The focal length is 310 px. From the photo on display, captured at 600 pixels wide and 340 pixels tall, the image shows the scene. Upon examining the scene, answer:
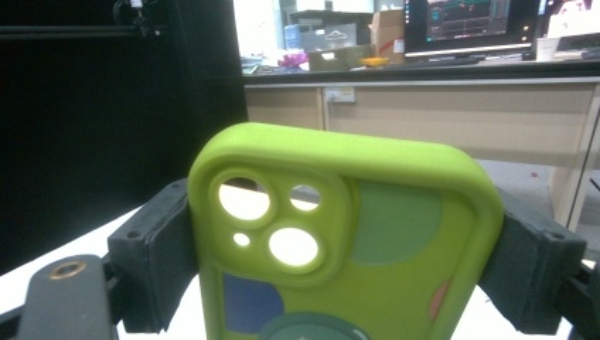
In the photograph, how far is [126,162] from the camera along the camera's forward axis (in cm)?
128.7

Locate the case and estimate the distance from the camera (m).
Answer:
(345, 234), 0.077 m

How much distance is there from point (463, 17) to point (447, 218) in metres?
1.967

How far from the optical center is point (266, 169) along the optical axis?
0.075 m

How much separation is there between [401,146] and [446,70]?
1118 mm

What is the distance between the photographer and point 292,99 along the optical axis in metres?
1.891

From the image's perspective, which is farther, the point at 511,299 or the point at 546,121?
the point at 546,121

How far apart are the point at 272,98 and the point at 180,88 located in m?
0.609

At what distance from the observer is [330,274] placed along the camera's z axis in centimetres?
8.1

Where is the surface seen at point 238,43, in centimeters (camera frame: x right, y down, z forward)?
(-27.2, -57.7, 137.7)

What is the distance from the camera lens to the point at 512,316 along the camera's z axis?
2.91 inches

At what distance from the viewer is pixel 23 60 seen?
967 mm

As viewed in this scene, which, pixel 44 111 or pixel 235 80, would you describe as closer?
pixel 44 111

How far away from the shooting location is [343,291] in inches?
3.35

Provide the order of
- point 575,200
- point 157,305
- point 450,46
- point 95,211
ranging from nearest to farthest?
point 157,305 < point 95,211 < point 575,200 < point 450,46

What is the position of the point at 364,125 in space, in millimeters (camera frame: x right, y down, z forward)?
(369, -261, 1734)

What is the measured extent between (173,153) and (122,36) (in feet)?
1.788

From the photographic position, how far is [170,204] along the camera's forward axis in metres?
0.079
